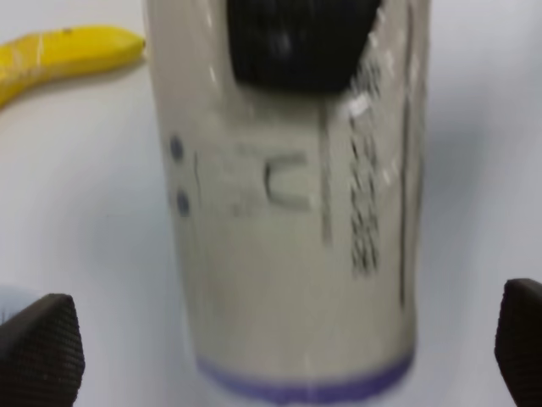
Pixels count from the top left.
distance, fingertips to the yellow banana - 13.1 inches
